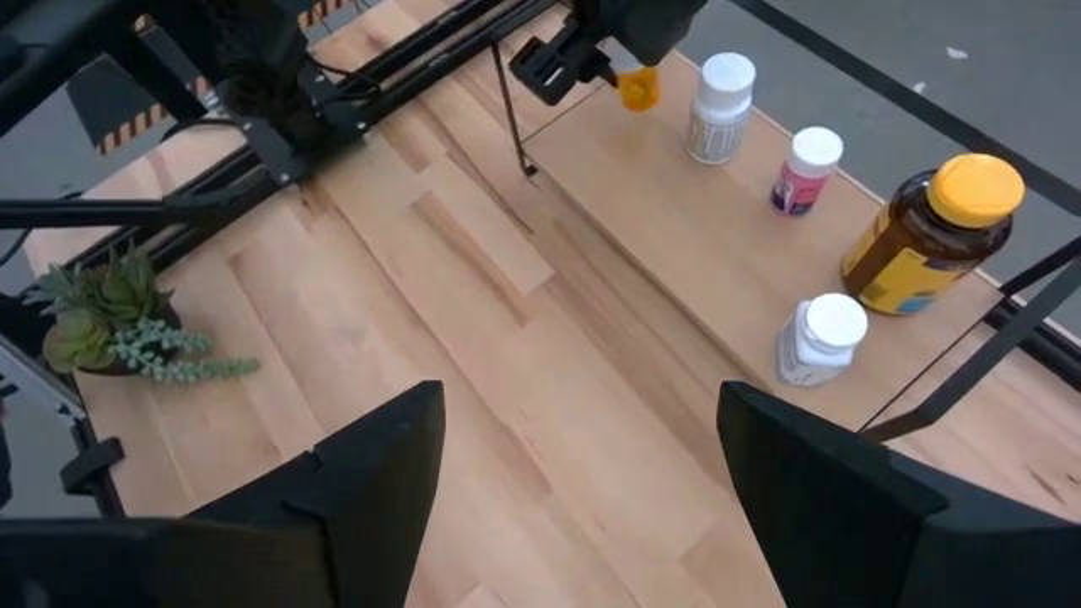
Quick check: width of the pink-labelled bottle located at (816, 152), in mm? 35 mm
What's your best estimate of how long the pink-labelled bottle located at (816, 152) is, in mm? 78 mm
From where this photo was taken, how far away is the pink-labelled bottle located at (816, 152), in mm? 433 mm
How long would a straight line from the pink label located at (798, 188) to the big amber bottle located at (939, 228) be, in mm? 125 mm
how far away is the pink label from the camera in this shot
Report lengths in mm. 460 mm
